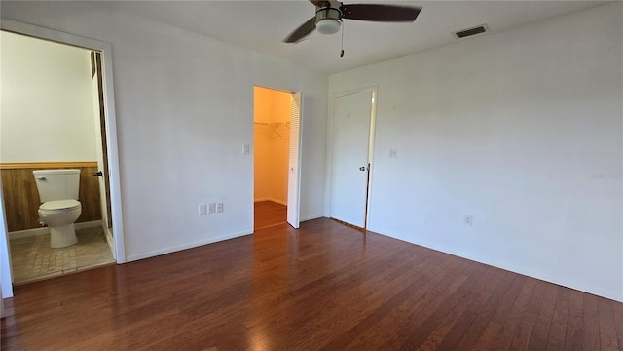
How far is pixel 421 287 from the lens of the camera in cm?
236

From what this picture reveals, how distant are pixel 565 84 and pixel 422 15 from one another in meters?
1.41

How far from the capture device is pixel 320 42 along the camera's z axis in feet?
9.66

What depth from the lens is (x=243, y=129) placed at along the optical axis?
3.37 metres

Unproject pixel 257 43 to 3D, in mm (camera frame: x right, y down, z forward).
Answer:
(-631, -1541, 3064)

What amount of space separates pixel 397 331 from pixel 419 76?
9.26ft

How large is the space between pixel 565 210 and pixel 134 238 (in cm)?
415

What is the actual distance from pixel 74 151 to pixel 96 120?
66 centimetres

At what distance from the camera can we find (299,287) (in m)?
2.31

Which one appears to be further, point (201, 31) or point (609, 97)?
point (201, 31)

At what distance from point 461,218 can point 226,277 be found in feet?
8.62

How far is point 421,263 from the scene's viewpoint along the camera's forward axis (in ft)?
9.30

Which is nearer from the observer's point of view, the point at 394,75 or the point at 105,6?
the point at 105,6

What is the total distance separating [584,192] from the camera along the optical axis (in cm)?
230

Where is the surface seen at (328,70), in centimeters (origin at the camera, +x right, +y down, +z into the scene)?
(27, -164, 410)

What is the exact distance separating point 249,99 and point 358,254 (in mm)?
2333

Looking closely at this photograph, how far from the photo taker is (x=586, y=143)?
2270 millimetres

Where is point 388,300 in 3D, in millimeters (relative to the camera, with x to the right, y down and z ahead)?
(631, 1020, 2139)

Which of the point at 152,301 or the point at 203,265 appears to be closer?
the point at 152,301

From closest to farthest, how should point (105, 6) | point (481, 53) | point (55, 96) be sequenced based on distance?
point (105, 6), point (481, 53), point (55, 96)

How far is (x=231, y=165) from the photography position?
3.32m

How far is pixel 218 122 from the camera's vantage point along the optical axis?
3.14 meters

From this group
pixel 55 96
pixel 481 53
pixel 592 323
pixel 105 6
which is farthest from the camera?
pixel 55 96
